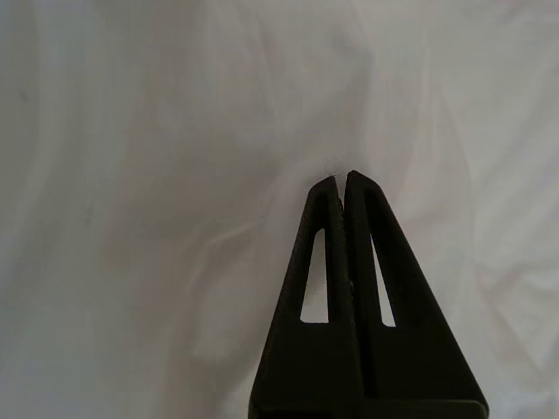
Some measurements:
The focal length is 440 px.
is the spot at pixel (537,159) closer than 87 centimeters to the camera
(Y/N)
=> Y
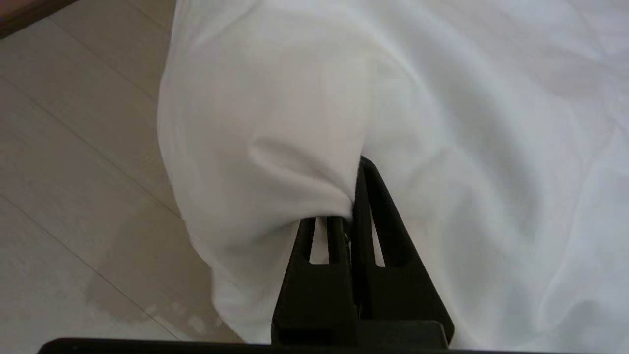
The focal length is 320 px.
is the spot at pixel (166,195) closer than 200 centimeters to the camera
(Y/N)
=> Y
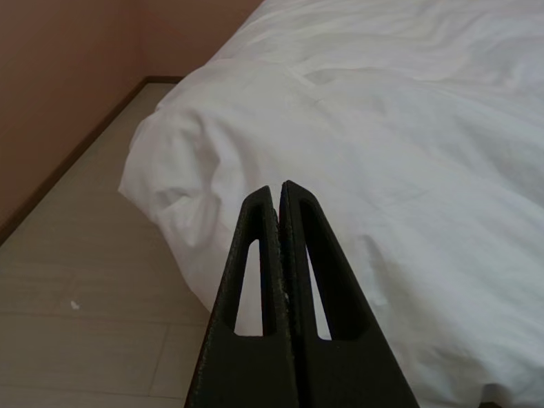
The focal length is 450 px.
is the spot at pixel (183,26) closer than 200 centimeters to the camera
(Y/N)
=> N
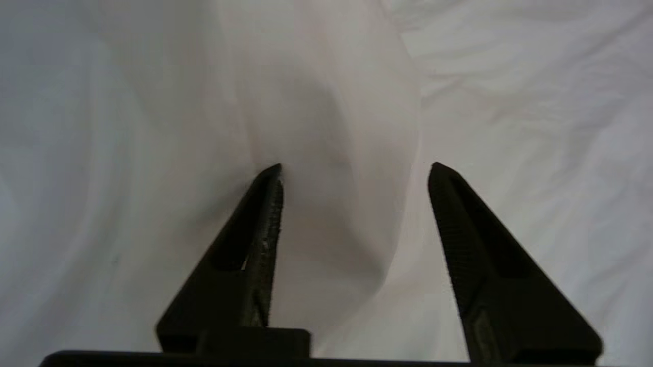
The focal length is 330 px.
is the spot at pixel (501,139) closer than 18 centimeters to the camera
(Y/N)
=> N
